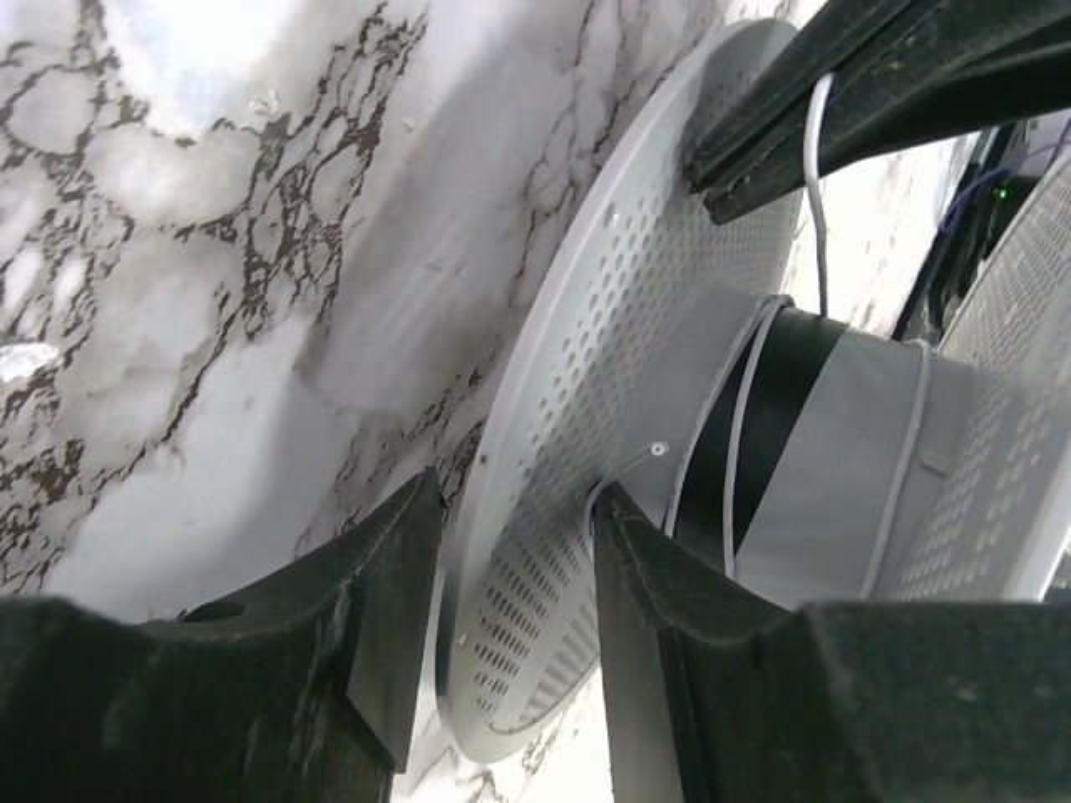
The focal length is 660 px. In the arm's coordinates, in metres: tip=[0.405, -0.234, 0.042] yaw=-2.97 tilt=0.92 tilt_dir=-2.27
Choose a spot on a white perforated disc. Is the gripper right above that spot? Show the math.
White perforated disc: at (641, 251)
Going straight down, the gripper lands at: (512, 492)
Offset right in the picture ≈ 0.007 m
Offset up in the picture ≈ 0.055 m
Picture right, in the arm's axes = (cos(yaw), sin(yaw)) = (cos(-2.97), sin(-2.97)) = (-0.985, -0.171)
Picture up, in the arm's axes = (-sin(yaw), cos(yaw)) = (0.171, -0.985)
Move = offset right × picture right + offset up × picture up = 0.007 × (-0.985, -0.171) + 0.055 × (0.171, -0.985) = (0.003, -0.055) m
New position = tip + move = (0.405, -0.234) + (0.003, -0.055) = (0.408, -0.289) m
Distance to move = √(0.003² + (-0.055)²) = 0.055 m
Lined up (within 0.02 m)? 0.055 ≥ 0.02, so no
